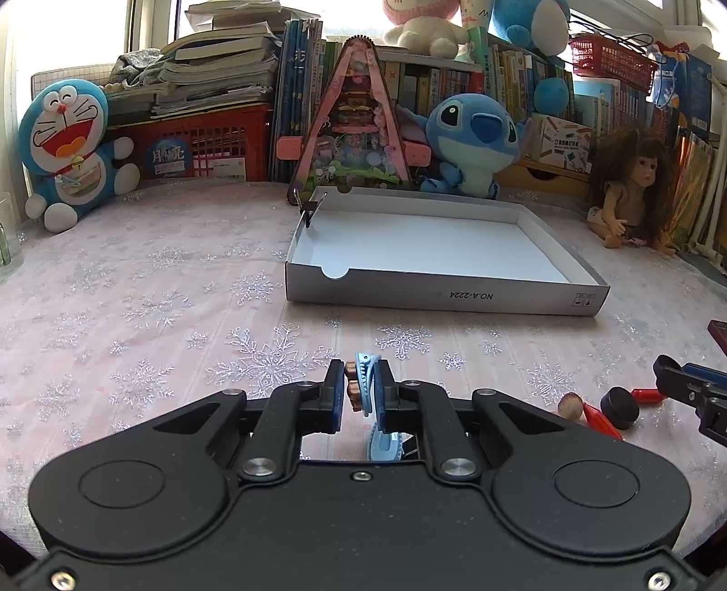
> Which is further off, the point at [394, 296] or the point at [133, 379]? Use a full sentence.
Between the point at [394, 296] and the point at [133, 379], the more distant from the lens is the point at [394, 296].
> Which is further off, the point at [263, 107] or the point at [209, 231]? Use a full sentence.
Between the point at [263, 107] and the point at [209, 231], the more distant from the lens is the point at [263, 107].
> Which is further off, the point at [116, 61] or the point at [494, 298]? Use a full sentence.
Between the point at [116, 61] and the point at [494, 298], the more distant from the lens is the point at [116, 61].
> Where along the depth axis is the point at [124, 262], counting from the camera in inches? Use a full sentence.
The point at [124, 262] appears at a camera distance of 11.9in.
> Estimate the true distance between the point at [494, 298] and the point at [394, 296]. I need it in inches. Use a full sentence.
The direct distance between the point at [494, 298] and the point at [394, 296] works out to 3.3in.
